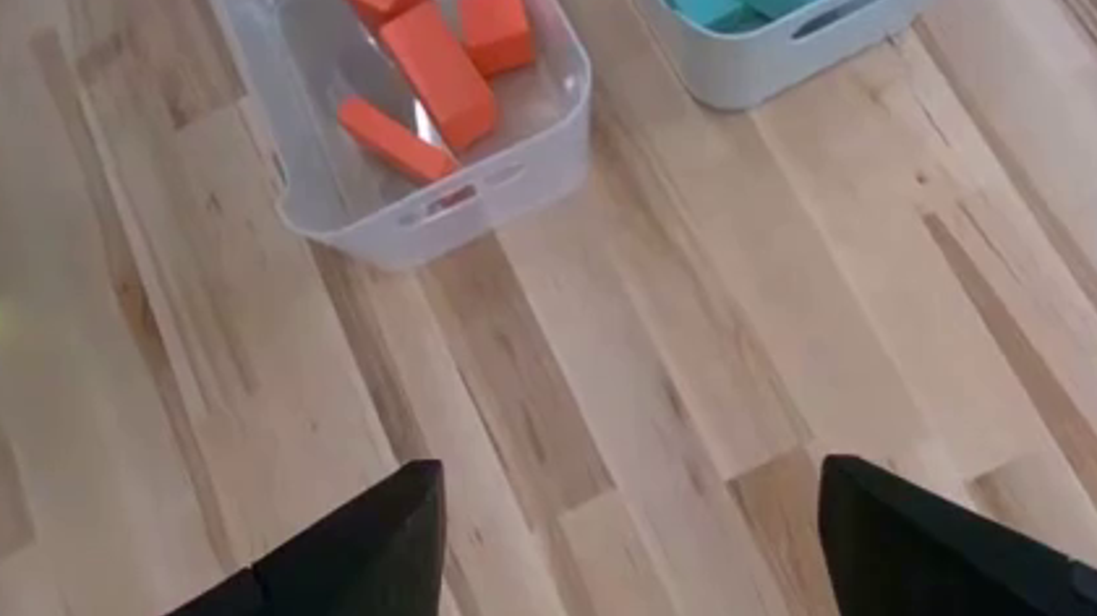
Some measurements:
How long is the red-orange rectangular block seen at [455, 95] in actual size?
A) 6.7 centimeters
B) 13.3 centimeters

A

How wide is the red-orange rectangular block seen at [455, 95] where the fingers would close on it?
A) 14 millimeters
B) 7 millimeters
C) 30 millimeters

C

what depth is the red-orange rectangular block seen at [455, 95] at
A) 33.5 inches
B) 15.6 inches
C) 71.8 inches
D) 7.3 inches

B

